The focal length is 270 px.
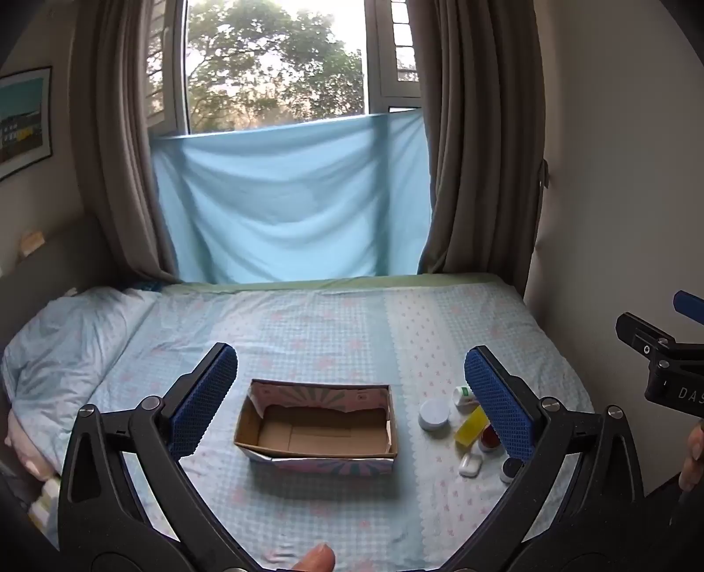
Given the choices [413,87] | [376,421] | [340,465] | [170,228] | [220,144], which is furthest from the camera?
[170,228]

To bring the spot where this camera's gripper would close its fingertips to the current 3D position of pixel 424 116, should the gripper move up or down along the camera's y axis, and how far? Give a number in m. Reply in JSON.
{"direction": "up", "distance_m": 0.585}

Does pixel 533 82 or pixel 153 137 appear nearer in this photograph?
pixel 533 82

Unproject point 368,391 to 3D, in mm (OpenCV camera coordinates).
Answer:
(35, 263, 545)

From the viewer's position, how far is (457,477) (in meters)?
0.404

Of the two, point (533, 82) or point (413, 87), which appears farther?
point (413, 87)

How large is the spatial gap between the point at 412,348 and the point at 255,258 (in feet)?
2.843

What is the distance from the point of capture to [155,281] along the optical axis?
1048 mm

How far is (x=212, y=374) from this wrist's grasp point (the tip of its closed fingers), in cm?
6.8

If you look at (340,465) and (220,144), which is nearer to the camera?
(340,465)

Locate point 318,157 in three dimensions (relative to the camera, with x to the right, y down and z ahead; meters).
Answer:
(-0.137, -0.461, 1.041)

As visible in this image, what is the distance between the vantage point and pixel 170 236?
1156 millimetres

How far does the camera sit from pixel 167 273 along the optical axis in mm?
1091

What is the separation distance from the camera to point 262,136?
3.265 feet

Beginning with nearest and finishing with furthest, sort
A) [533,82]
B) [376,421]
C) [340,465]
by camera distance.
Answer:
[340,465]
[376,421]
[533,82]

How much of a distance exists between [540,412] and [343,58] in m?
1.226

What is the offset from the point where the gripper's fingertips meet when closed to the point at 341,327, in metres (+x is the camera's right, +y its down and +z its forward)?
(-0.032, 0.146, 0.707)

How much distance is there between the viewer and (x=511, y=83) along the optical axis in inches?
26.49

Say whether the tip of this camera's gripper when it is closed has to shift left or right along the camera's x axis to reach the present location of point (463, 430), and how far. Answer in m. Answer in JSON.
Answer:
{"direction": "right", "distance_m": 0.228}

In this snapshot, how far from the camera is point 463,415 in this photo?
0.539 m

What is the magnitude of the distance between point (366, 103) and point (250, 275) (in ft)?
3.216

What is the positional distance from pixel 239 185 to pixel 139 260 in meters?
0.589

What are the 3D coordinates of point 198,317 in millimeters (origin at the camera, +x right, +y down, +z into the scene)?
(-577, 178, 893)

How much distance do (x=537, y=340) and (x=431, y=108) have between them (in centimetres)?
85.6

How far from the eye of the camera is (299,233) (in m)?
1.189

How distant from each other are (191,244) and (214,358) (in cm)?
139.6

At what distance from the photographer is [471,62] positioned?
24.86 inches
